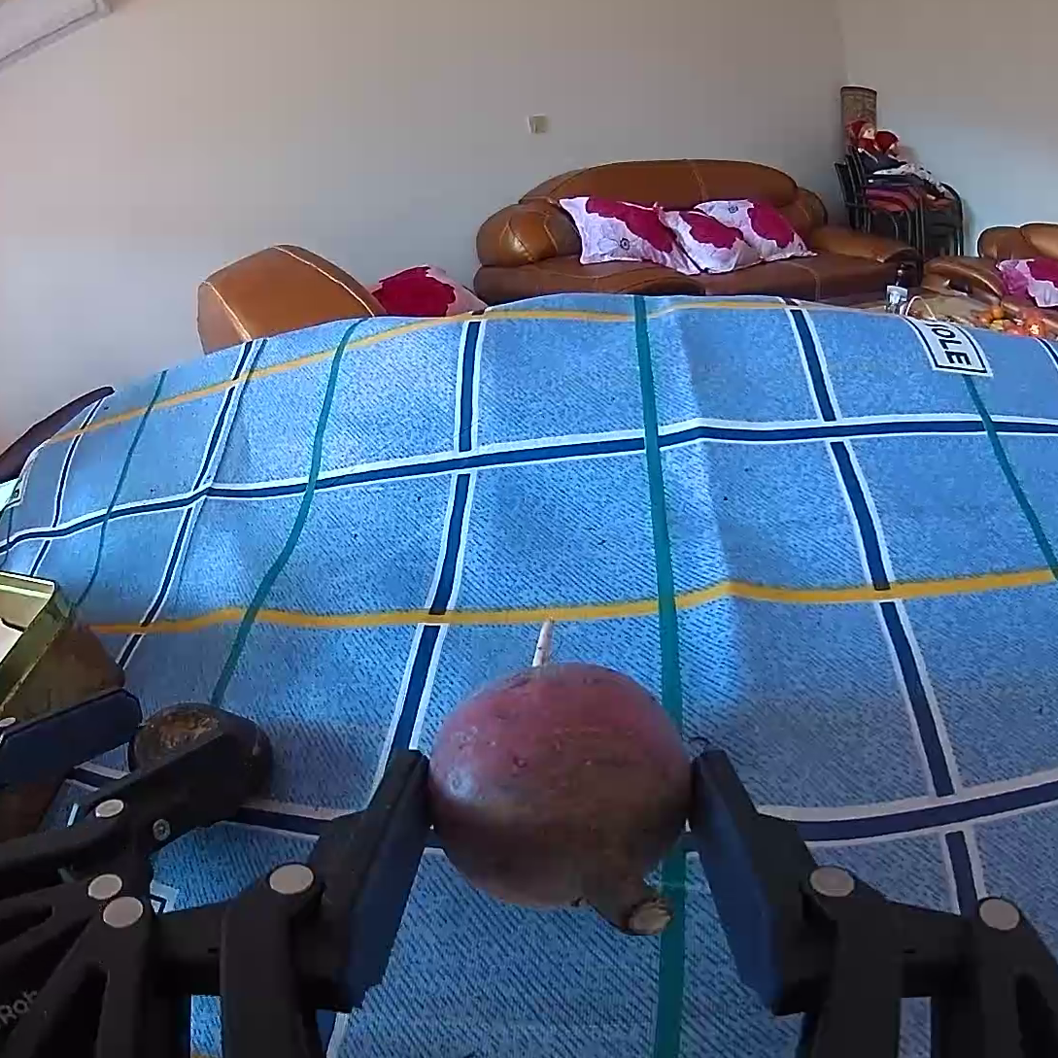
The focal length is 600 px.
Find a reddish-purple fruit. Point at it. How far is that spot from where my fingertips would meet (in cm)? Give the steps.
Where the fingertips would meet: pixel (561, 774), depth ≈ 12.9 cm
Reddish-purple fruit: pixel (560, 786), depth ≈ 9.4 cm
Forward = object depth - fingertip depth = 9.4 - 12.9 = -3.5 cm
Right of the fingertips ≈ -0.1 cm
Down from the fingertips ≈ -0.8 cm
Straight-line distance = sqrt(forward^2 + right^2 + down^2) = sqrt((-3.5)^2 + (-0.1)^2 + (-0.8)^2) = 3.6 cm
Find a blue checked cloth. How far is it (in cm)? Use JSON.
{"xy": [744, 524], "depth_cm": 20.5}
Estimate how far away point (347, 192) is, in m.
1.840
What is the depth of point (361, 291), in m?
1.080
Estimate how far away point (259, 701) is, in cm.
18.4
